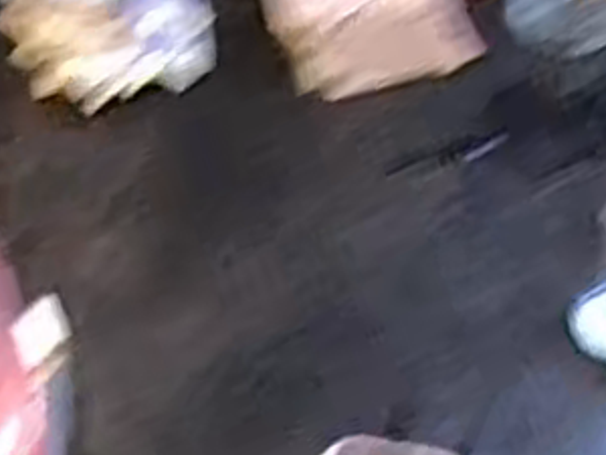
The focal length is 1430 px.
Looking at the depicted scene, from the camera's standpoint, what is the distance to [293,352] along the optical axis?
829 mm

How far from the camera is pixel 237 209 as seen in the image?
87.6 cm

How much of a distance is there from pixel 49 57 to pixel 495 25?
0.318 meters

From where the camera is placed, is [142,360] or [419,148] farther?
[419,148]

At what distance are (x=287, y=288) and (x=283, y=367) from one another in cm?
5.1

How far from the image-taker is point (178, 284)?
84.2cm

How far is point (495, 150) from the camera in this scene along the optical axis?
3.019 feet

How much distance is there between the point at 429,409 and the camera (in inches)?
32.95

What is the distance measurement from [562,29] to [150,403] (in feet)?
1.338

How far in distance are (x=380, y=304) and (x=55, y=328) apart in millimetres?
221

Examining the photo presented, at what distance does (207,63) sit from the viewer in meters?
0.946

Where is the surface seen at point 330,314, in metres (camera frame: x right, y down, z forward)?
(0.016, 0.051, 0.842)

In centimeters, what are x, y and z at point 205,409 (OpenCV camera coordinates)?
(-5.5, 10.2, 79.6)

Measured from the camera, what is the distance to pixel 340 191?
0.884m

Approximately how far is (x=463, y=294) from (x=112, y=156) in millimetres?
235

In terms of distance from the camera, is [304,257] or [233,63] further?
[233,63]

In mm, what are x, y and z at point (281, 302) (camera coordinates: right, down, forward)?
(-13, 44, 841)

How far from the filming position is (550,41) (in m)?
0.998

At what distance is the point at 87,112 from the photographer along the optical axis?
90.4 cm

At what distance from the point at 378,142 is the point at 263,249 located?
109 millimetres
